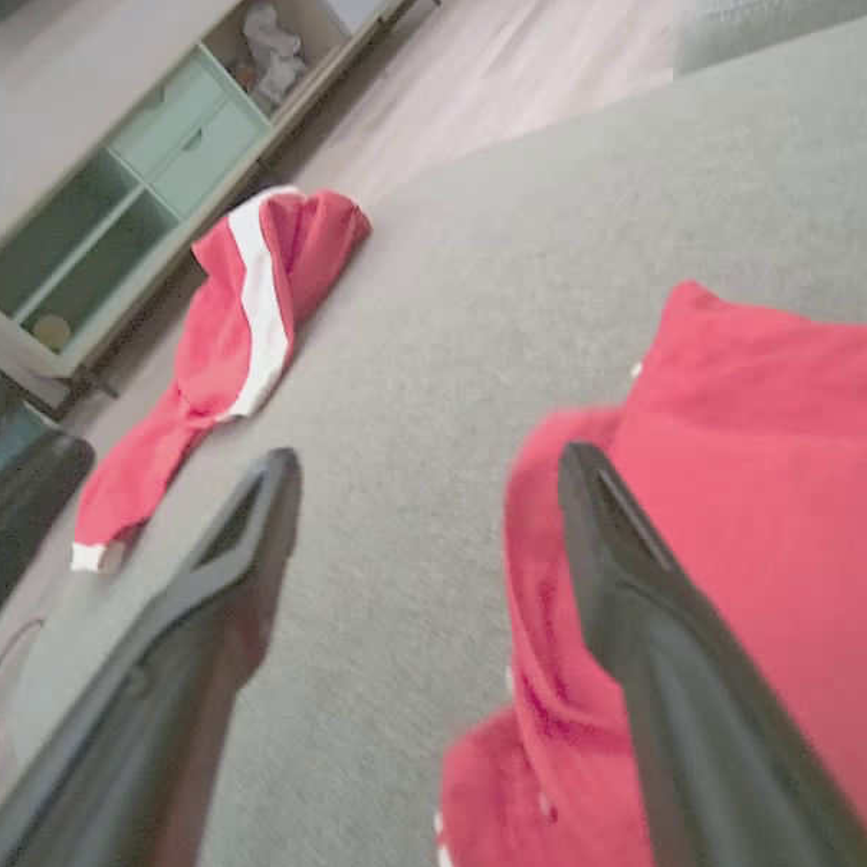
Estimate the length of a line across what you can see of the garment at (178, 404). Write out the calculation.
Actual size ≈ 27.5 cm
Edges: (78, 568), (307, 198)
Size in pixels = √((307 − 78)² + (568 − 198)²) = 435 px
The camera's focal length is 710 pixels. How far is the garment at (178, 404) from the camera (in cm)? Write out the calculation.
Depth = focal length × actual size / size in pixels = 710 × 27.5 / 435 = 44.9 cm
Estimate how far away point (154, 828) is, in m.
0.06
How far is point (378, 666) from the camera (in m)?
0.23
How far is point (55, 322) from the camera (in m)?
1.94
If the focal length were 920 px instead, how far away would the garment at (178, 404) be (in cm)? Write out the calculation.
Depth = focal length × actual size / size in pixels = 920 × 27.5 / 435 = 58.2 cm
